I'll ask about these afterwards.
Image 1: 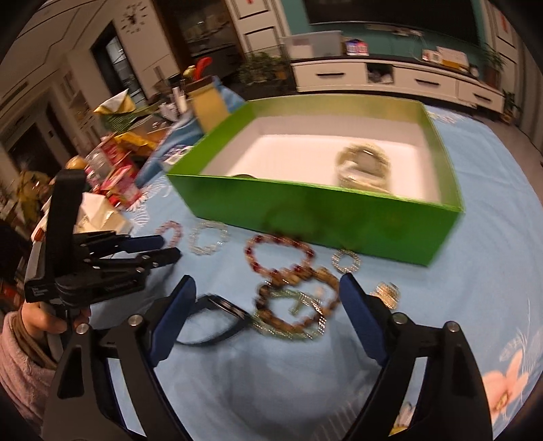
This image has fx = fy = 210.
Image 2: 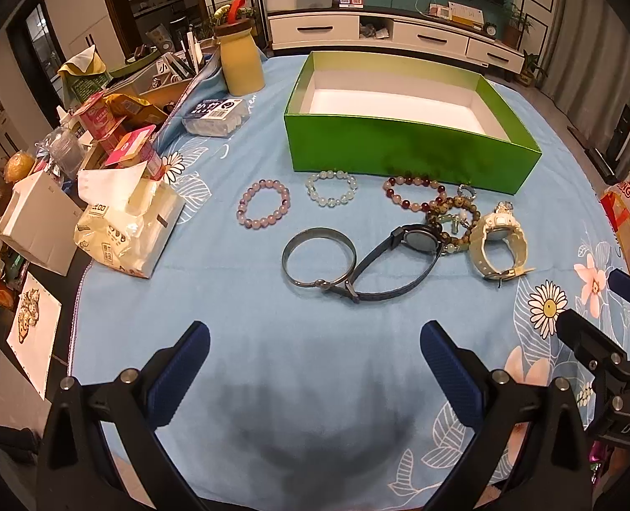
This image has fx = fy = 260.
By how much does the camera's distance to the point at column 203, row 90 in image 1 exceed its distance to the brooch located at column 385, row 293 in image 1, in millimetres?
210 mm more distance.

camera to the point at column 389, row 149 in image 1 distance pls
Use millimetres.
248 mm or so.

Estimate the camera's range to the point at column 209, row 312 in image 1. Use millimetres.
Somewhere near 170 mm.

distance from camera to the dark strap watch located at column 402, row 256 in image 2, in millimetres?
About 212 mm.

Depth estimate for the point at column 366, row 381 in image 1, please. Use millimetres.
I'd estimate 101 mm.

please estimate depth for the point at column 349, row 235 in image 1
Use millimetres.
It's 155 mm away.

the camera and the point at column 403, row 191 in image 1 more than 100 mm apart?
Yes

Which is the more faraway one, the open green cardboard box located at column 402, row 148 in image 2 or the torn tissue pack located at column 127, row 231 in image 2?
The open green cardboard box, I'd say.

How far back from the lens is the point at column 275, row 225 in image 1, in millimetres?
Maybe 189 mm.

